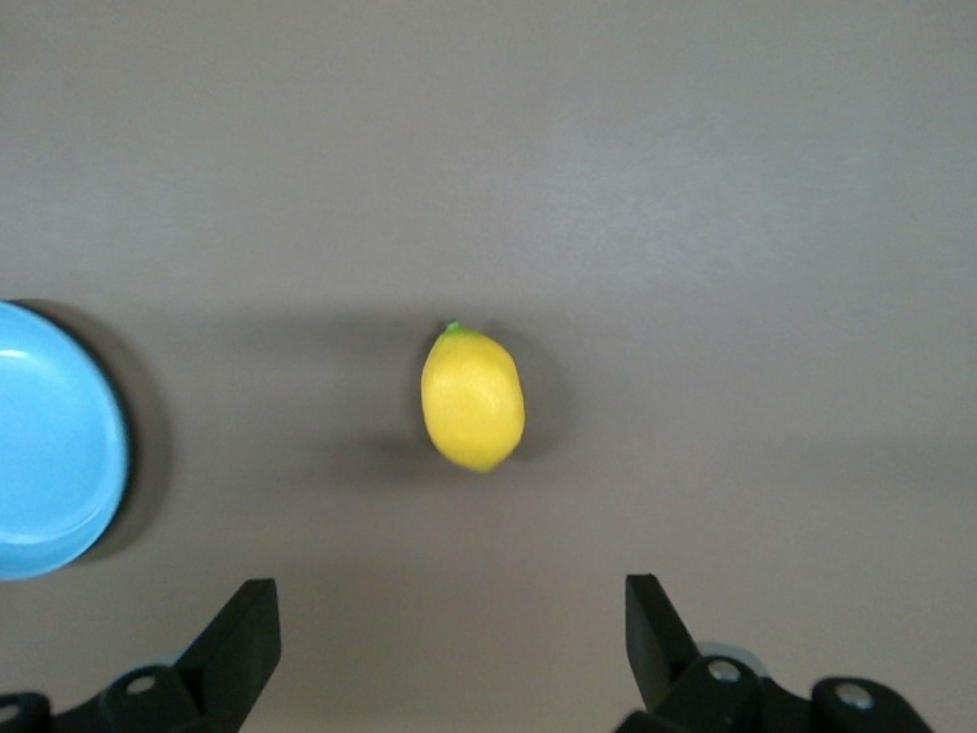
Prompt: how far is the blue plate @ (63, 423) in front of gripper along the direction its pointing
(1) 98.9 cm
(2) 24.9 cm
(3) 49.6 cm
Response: 2

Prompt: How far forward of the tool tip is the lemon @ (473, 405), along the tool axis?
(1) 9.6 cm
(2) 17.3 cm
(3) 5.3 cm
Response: 2

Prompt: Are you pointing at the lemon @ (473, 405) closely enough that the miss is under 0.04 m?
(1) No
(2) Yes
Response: 2

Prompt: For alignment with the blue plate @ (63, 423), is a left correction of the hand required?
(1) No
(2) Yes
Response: 2

